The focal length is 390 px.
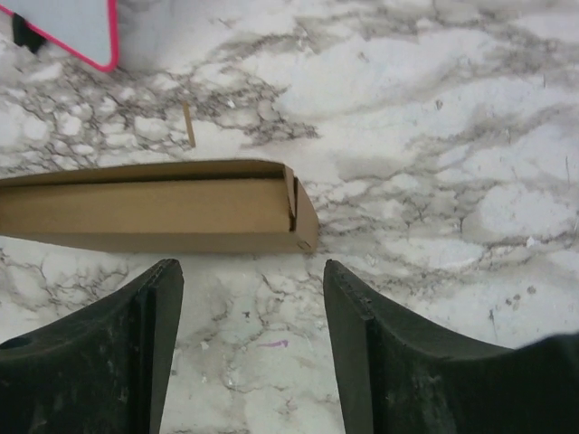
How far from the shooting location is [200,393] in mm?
330

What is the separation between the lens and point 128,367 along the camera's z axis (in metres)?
0.091

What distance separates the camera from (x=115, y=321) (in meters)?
0.085

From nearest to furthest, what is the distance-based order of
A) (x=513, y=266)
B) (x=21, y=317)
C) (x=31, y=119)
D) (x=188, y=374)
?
(x=513, y=266) → (x=188, y=374) → (x=21, y=317) → (x=31, y=119)

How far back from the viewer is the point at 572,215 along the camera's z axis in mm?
315

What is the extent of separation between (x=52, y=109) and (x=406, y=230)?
375 mm

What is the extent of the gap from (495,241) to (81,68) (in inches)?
16.94

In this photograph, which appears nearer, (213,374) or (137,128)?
(213,374)

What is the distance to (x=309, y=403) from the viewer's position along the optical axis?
318mm

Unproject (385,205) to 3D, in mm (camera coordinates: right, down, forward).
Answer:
(80, -9, 335)

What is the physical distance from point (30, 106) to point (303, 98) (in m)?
0.295

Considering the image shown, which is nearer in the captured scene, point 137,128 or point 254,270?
point 254,270

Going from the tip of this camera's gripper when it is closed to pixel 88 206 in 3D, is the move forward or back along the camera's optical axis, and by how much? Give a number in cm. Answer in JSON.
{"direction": "forward", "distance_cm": 7.3}

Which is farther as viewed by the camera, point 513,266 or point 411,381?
point 513,266

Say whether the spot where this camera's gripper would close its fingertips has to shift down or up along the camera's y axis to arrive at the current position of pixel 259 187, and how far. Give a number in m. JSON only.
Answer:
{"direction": "up", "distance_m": 0.035}

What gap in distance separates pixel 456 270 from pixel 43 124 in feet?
1.390

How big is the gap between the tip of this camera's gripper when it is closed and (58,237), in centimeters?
16.4

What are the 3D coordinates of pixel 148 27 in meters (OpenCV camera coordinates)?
(-0.146, -0.197, 0.399)

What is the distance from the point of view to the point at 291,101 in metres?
0.363

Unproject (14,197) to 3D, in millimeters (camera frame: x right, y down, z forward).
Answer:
(-168, -12, 228)

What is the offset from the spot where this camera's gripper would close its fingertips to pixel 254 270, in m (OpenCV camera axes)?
(-0.016, 0.027, 0.193)

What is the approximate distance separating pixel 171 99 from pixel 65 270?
197mm

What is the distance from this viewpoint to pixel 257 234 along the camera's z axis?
217 millimetres

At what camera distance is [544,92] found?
0.333 metres

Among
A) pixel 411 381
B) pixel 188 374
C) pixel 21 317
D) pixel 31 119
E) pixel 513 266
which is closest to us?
pixel 411 381

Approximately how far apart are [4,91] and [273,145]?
1.030 feet

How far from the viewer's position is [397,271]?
1.068ft
